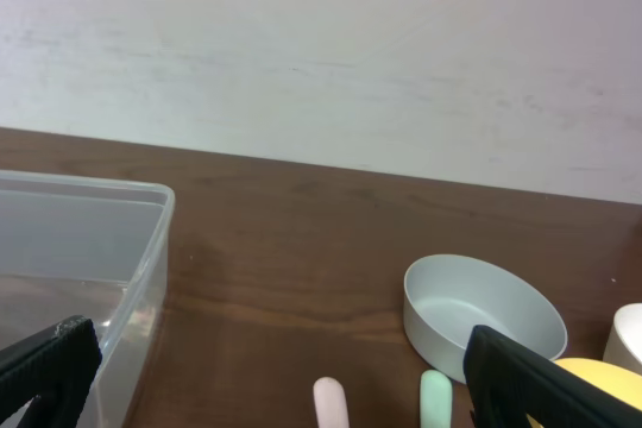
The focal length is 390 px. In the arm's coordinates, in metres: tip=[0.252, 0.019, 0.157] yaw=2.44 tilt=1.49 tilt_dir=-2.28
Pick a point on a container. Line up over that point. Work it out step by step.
Container: pixel (465, 293)
Spot straight below the gripper: below the picture
Error right in the picture ≈ 0.182 m
Error up in the picture ≈ 0.211 m
Picture right, in the arm's axes = (cos(yaw), sin(yaw)) = (cos(2.44), sin(2.44)) = (-0.764, 0.645)
Picture up, in the arm's axes = (-sin(yaw), cos(yaw)) = (-0.645, -0.764)
Move = error right × picture right + error up × picture up = 0.182 × (-0.764, 0.645) + 0.211 × (-0.645, -0.764) = (-0.275, -0.044) m
New position = tip + move = (0.252, 0.019) + (-0.275, -0.044) = (-0.023, -0.025) m
Distance to move = √((-0.275)² + (-0.044)²) = 0.278 m
Lined up to begin with (within 0.02 m)? 0.278 ≥ 0.02, so no
